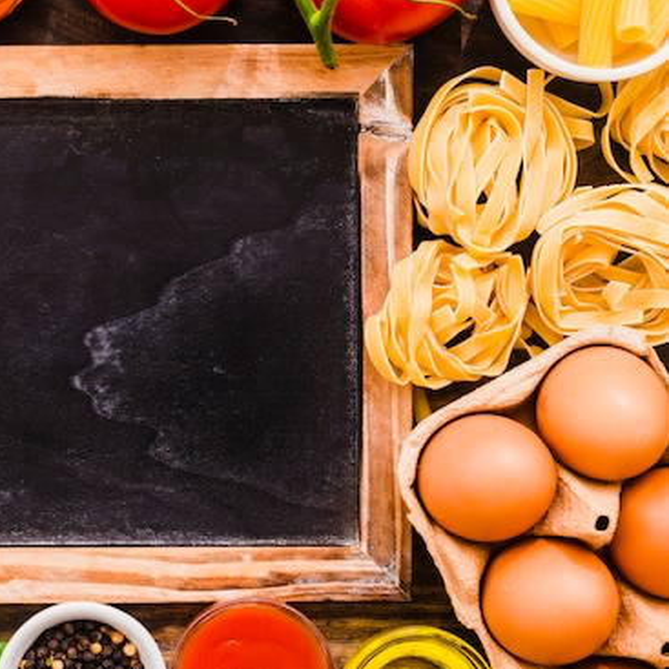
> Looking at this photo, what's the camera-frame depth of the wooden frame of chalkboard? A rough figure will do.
Roughly 0.63 meters
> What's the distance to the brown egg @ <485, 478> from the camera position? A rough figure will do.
Roughly 0.57 meters
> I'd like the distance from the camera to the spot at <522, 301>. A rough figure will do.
Roughly 0.62 meters
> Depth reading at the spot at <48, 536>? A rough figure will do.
Roughly 0.63 meters
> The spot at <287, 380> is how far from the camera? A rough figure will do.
Roughly 0.63 meters
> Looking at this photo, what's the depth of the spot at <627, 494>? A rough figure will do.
Roughly 0.59 meters
